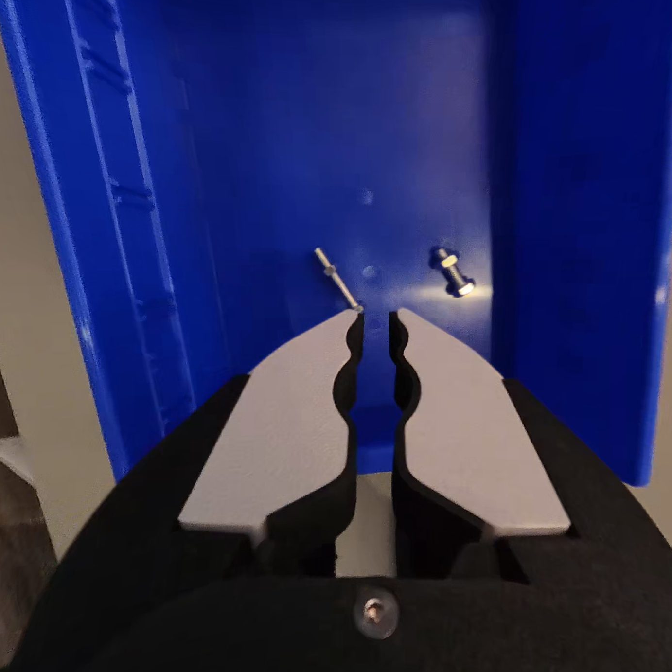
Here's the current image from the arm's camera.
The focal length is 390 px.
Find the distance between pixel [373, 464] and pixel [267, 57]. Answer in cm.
~22.5 cm.
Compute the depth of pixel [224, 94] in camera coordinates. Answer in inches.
~8.7 in.
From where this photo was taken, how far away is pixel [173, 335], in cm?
~19.5 cm.
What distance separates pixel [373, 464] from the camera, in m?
~0.212 m.
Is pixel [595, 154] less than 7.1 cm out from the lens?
No.
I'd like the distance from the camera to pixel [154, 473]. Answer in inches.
~2.9 in.
